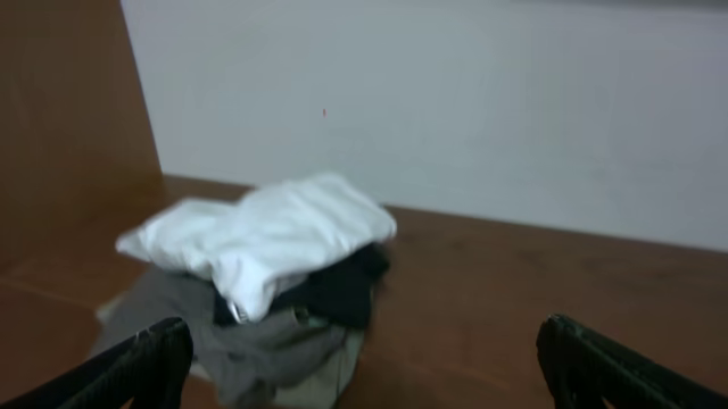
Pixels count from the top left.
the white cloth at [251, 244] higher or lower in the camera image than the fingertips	higher
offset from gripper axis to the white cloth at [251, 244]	left 11 centimetres; down 12 centimetres
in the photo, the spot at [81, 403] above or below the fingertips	below
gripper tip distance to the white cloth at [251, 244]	28 centimetres
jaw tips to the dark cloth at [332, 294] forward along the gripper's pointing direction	22 centimetres
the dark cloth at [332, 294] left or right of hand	left
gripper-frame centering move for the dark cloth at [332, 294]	left 3 centimetres; down 17 centimetres
